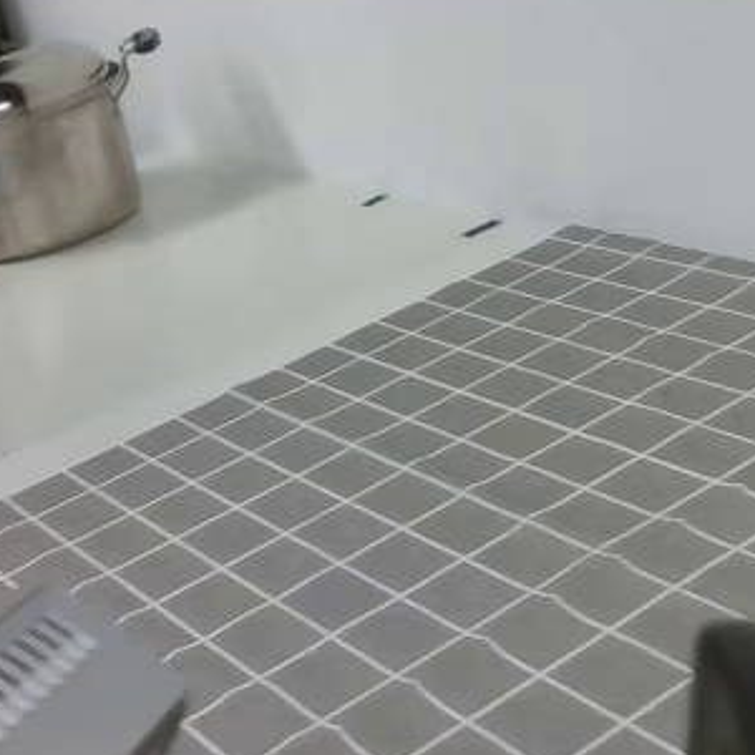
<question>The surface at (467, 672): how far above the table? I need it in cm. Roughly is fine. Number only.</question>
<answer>0</answer>
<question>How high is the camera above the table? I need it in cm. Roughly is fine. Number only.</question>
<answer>35</answer>
